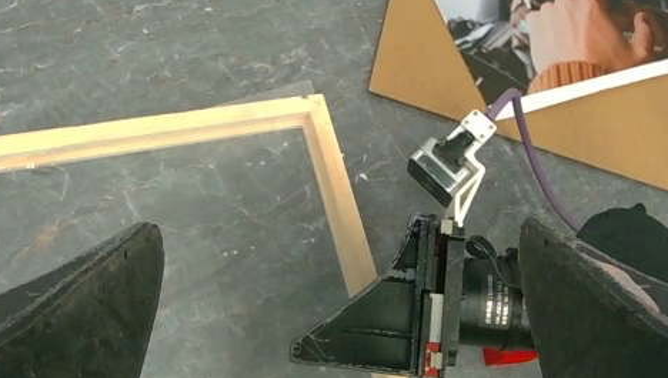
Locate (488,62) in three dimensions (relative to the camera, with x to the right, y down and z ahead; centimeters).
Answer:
(15.0, -12.4, 59.0)

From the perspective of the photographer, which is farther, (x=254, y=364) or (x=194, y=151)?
(x=194, y=151)

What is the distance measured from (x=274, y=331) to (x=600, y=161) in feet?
1.13

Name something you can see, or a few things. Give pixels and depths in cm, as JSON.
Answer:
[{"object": "backing board", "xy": [645, 120], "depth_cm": 61.0}]

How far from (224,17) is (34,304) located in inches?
18.92

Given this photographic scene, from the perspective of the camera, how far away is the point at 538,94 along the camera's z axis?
23.24 inches

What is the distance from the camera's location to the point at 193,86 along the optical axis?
51.3 centimetres

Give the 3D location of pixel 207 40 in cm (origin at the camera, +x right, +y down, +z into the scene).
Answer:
(-10.9, -12.9, 53.2)

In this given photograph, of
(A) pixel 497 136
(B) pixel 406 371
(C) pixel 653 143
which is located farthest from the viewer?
(C) pixel 653 143

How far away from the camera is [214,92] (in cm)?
51.6

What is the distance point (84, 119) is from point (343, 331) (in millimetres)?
262

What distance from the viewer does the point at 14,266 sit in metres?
0.43

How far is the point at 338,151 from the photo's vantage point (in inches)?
20.36

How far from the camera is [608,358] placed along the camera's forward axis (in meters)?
0.10

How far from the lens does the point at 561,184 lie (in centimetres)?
56.2

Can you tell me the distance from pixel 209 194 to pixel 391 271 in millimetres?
167

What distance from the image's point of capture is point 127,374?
0.418ft

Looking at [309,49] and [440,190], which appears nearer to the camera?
[440,190]
